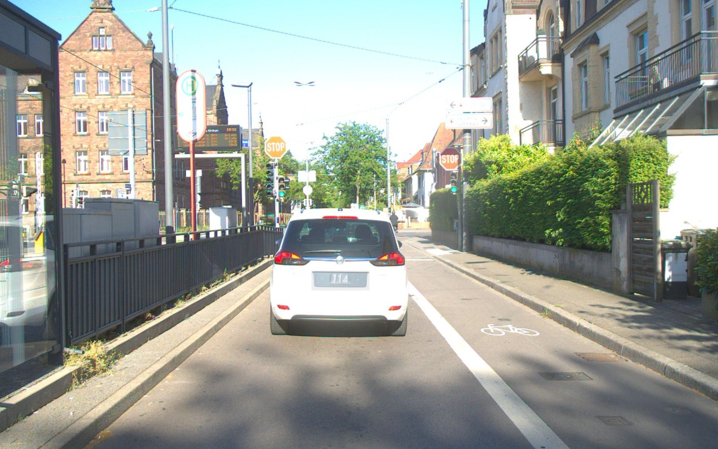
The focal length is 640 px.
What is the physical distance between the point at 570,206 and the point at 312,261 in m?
7.85

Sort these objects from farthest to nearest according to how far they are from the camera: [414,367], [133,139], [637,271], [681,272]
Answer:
1. [133,139]
2. [637,271]
3. [681,272]
4. [414,367]

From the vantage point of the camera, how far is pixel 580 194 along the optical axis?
13.1 m

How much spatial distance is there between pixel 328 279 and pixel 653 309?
4.94 metres

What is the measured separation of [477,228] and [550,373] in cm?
1726

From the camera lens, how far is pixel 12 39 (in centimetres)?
470

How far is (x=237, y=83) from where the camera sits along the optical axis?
671 inches

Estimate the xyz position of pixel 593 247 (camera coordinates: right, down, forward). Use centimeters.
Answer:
(484, 44, 1326)

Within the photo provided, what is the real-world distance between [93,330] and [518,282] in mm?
9771

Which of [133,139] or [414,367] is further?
[133,139]

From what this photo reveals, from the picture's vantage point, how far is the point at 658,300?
10135 millimetres

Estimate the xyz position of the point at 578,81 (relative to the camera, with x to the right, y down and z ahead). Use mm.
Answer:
(9050, -5611, 26375)

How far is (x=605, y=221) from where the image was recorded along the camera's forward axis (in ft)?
38.3

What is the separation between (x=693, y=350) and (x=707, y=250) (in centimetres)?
202

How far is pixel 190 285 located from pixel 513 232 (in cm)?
1154

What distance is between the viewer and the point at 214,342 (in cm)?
784

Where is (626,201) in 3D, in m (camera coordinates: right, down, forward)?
(4.72, -0.38, 11.34)

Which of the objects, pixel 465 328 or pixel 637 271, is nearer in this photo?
pixel 465 328

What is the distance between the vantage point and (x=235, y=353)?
7.25 meters

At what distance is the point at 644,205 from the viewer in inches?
420

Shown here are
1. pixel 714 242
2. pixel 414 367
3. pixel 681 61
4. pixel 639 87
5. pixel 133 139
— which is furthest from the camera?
pixel 133 139

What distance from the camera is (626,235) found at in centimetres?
1126

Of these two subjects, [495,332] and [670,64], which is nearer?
[495,332]
